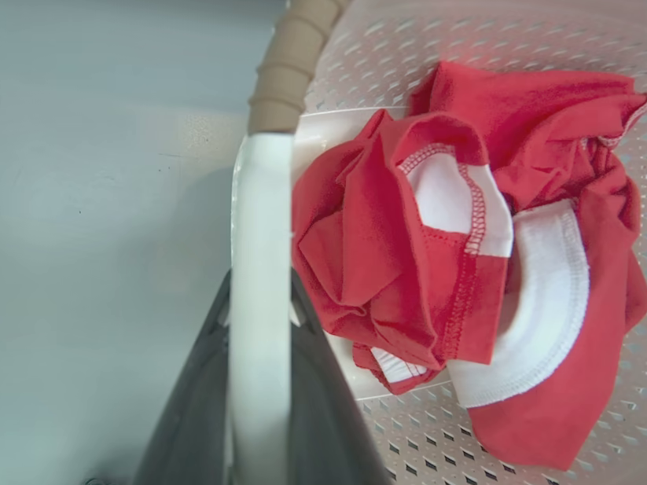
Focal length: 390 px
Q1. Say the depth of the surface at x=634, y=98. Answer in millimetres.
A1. 231 mm

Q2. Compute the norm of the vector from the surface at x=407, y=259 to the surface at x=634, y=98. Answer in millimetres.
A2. 168 mm

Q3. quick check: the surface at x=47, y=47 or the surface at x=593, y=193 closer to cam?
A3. the surface at x=593, y=193

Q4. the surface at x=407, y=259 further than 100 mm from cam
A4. yep

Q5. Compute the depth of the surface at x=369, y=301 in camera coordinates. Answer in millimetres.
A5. 193 mm

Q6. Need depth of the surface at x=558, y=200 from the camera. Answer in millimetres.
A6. 226 mm

